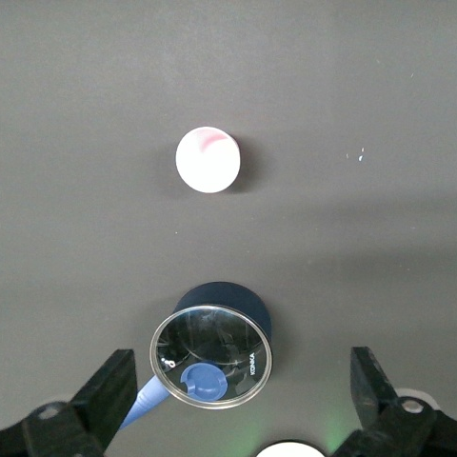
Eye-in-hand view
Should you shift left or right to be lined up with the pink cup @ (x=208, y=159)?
Left, no doubt.
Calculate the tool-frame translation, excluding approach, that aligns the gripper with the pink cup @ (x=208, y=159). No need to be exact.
It's 0.06 m left and 0.12 m up in the gripper's frame.
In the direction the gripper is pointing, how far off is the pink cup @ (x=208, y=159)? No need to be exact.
Roughly 0.29 m ahead of the tips.
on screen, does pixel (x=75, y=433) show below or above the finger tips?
Pixel (x=75, y=433) appears below the finger tips in the image.
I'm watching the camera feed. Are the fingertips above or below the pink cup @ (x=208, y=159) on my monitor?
In the shot, the fingertips are below the pink cup @ (x=208, y=159).
